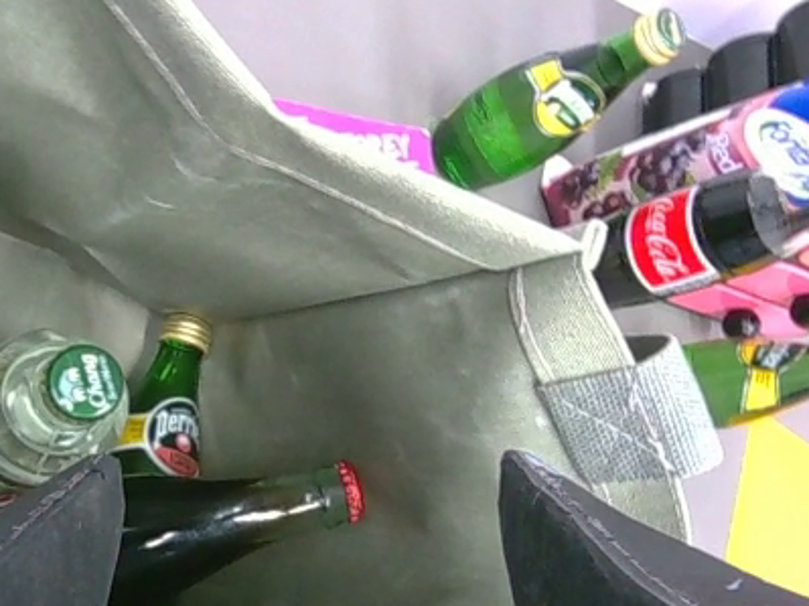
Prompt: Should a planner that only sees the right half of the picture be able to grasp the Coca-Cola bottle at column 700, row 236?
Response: yes

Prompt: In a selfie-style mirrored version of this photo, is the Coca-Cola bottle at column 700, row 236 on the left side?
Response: yes

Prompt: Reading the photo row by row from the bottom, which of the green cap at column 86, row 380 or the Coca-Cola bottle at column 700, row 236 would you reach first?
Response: the green cap

